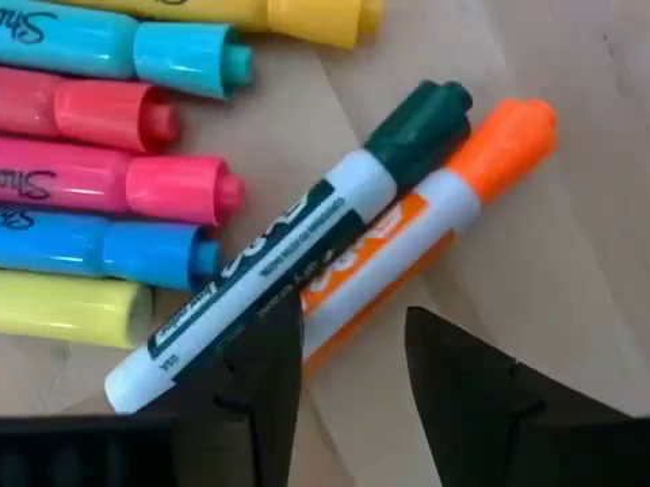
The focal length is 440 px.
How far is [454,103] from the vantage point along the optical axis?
112mm

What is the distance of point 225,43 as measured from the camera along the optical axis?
0.114 m

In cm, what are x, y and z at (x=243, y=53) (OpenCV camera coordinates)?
(-2.2, -5.0, 11.5)

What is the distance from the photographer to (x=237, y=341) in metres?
0.082

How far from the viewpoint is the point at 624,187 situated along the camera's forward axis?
131 mm

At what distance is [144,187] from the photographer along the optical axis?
0.364 feet

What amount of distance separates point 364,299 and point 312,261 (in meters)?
0.017

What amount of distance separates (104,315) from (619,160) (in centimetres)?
15.2

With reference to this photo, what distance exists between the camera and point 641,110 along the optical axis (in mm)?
131

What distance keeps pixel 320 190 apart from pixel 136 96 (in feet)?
0.177

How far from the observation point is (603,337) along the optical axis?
0.133m

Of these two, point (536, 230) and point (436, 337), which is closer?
point (436, 337)

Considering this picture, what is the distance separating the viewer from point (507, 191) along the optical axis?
13.1 cm

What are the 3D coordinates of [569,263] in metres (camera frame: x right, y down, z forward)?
(0.073, 0.006, 0.132)

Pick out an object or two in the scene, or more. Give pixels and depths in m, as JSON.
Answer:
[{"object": "markers", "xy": [38, 176], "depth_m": 0.110}, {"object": "orange marker", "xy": [420, 244], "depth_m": 0.112}]

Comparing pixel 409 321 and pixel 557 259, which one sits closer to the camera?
pixel 409 321

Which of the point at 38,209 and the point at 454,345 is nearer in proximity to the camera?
the point at 454,345

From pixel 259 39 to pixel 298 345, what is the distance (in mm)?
87
